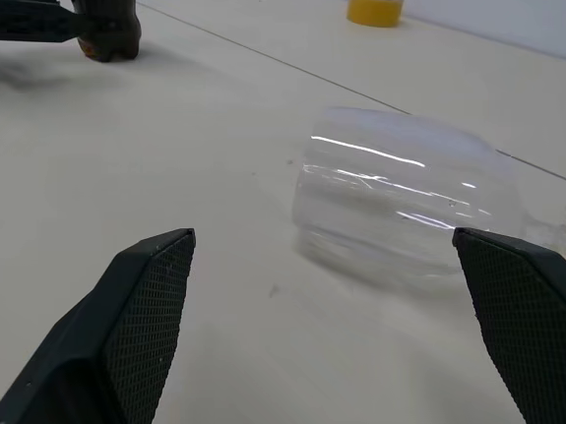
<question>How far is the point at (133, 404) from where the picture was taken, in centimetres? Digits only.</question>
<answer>6.5</answer>
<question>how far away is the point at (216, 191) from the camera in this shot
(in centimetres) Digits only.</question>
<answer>22.0</answer>
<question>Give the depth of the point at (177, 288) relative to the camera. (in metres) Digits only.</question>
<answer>0.089</answer>
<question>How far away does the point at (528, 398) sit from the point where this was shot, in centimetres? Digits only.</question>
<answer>7.3</answer>
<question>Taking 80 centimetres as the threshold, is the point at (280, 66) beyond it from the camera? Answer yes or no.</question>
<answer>no</answer>
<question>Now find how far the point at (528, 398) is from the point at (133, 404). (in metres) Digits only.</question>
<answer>0.071</answer>
